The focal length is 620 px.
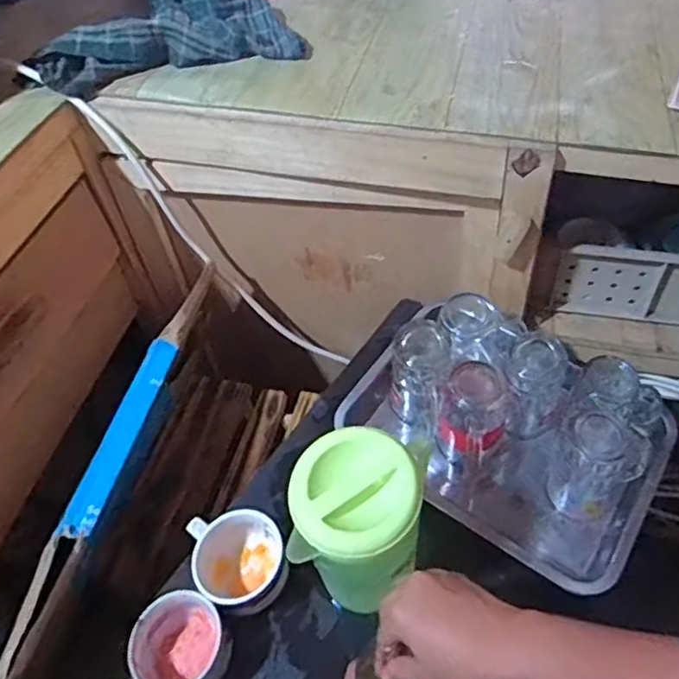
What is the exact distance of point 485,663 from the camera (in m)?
0.45

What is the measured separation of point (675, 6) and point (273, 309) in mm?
756

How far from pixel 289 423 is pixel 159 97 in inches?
19.49

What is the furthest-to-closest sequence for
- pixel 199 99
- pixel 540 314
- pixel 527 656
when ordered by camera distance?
pixel 540 314 → pixel 199 99 → pixel 527 656

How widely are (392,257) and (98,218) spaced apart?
0.40m

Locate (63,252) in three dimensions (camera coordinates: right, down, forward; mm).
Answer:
(-339, -113, 801)

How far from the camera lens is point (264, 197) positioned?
2.683ft

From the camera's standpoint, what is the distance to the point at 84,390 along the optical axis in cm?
92.1

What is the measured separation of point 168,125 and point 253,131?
106 millimetres

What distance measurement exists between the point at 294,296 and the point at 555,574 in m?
0.54

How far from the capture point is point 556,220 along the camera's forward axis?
0.93 metres

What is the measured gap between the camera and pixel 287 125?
705 mm

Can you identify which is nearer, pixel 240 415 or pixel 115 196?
pixel 115 196

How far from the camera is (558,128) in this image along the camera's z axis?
2.116 ft

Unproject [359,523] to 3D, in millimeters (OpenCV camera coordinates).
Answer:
(19, 144, 521)

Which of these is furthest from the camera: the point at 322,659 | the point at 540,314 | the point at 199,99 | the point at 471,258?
the point at 540,314

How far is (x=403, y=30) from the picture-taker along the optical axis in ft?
2.62

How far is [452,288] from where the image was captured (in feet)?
2.93

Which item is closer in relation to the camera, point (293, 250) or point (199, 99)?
point (199, 99)

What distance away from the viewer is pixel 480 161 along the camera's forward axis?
65.6 cm

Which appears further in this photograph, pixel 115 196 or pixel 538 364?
pixel 115 196

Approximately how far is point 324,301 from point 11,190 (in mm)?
442

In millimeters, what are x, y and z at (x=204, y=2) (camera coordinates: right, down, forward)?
(-182, -456, 803)
